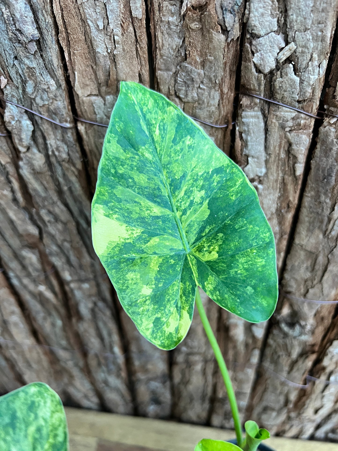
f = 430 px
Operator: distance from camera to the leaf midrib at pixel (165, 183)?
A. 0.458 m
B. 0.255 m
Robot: B. 0.255 m
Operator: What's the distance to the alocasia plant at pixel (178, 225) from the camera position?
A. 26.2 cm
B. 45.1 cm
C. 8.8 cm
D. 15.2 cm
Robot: A. 26.2 cm
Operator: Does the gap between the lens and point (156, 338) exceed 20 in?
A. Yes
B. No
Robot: B. No
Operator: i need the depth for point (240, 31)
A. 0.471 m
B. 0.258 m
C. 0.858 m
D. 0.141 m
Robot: B. 0.258 m
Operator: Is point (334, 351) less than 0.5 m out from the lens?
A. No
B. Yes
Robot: B. Yes
